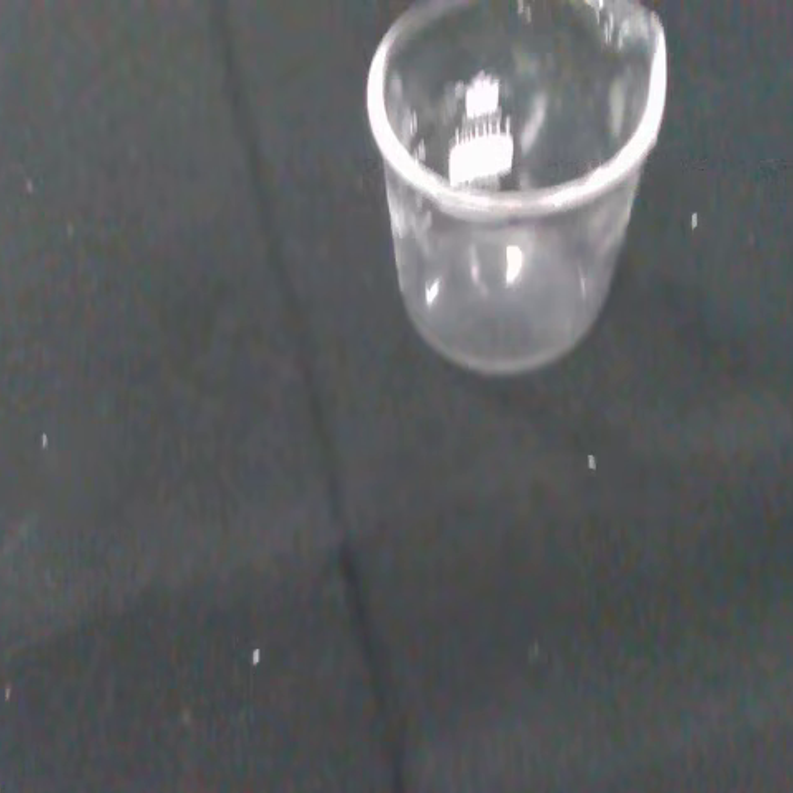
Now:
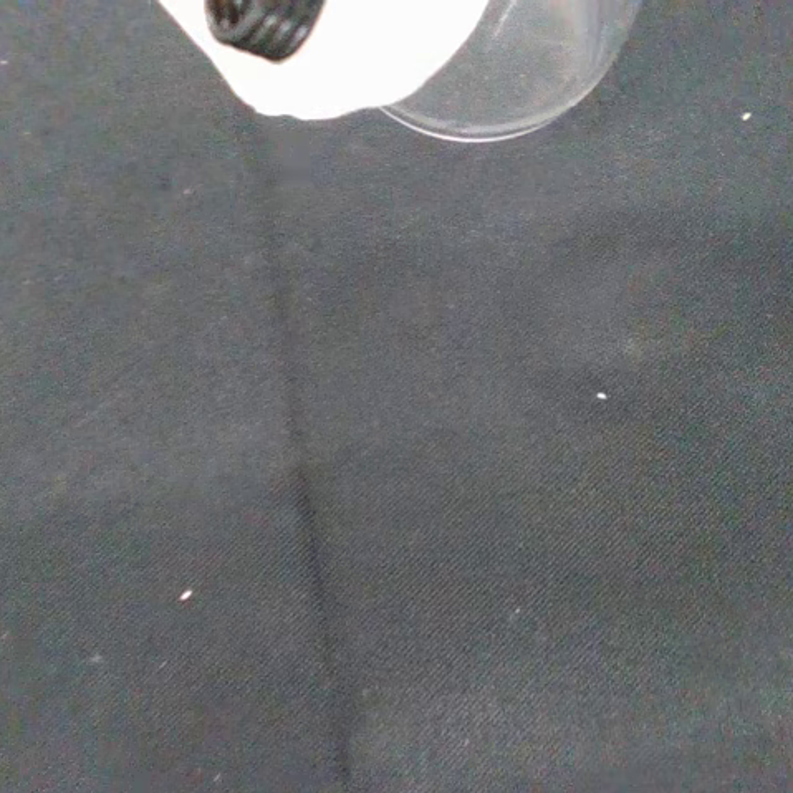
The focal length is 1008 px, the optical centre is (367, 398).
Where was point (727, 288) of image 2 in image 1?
[683, 367]
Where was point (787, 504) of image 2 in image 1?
[751, 541]
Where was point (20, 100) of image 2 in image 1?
[87, 260]
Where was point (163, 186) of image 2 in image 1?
[210, 320]
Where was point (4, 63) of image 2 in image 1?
[71, 231]
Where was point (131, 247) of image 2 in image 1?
[188, 372]
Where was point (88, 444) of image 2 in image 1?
[165, 538]
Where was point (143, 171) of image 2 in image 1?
[192, 309]
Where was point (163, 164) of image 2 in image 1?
[208, 302]
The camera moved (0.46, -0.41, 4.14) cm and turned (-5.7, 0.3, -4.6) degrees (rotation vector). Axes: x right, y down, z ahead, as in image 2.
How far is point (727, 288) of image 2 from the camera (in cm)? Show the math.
In image 1: (683, 367)
Lens distortion: small
With the camera's turn undone = (683, 367) rotated by (5.7, -0.3, 4.6) degrees = (685, 292)
Shift in x = 685 − 727 = -42 px
Pixels from centre = 685 − 367 = 318 px
Depth = (focal length × move right − pixels from centre × move ahead) ÷ shift = (1008 × 0.46 − 318 × 4.14) ÷ (-42) = (463.68 − 1316.52) ÷ (-42) = -852.84 ÷ (-42) = 20.3 cm
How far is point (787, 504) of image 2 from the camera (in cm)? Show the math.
In image 1: (751, 541)
Lens distortion: small
With the camera's turn undone = (751, 541) rotated by (5.7, -0.3, 4.6) degrees = (732, 469)
Shift in x = 732 − 787 = -55 px
Pixels from centre = 732 − 367 = 365 px
Depth = (focal length × move right − pixels from centre × move ahead) ÷ shift = (1008 × 0.46 − 365 × 4.14) ÷ (-55) = (463.68 − 1511.1) ÷ (-55) = -1047.42 ÷ (-55) = 19.0 cm
